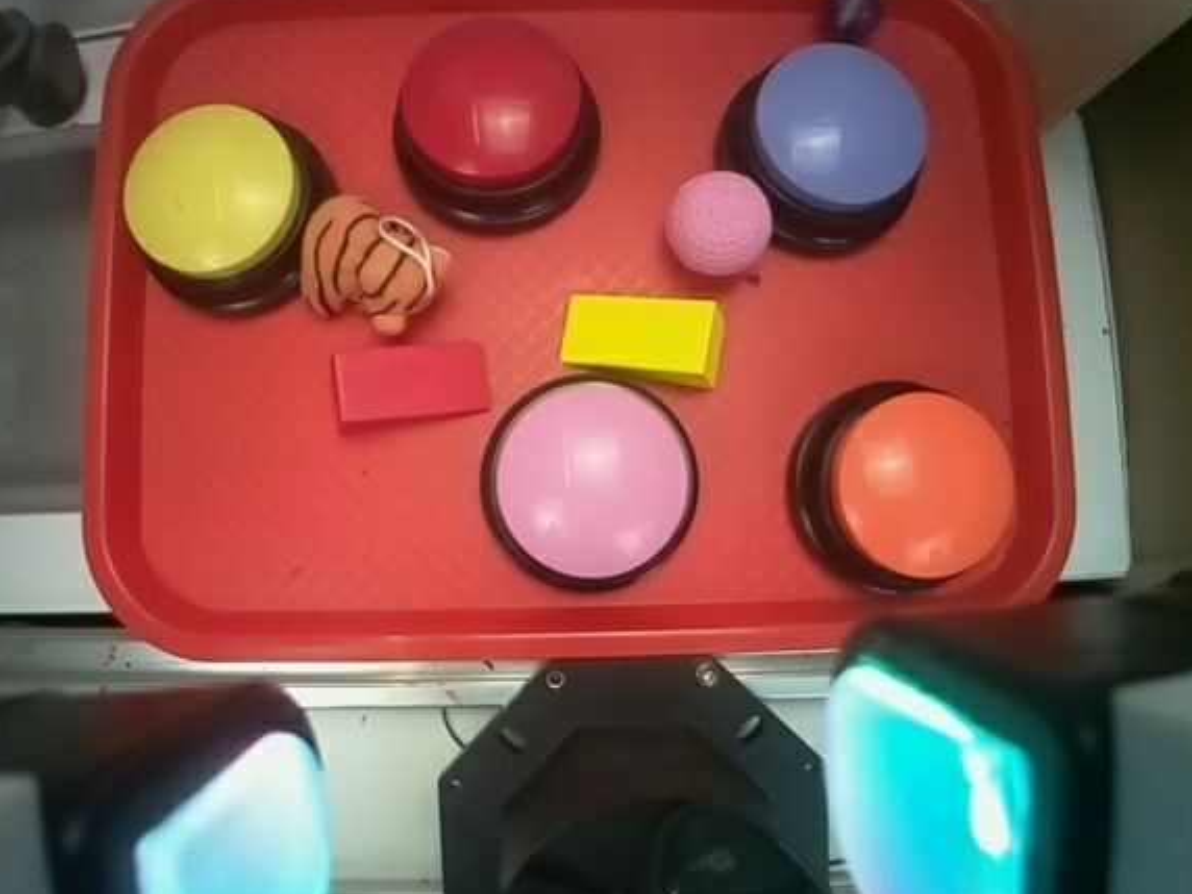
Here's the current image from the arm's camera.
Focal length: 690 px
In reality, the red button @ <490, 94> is seven centimetres wide.
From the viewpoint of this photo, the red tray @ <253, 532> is twenty-nine centimetres away.
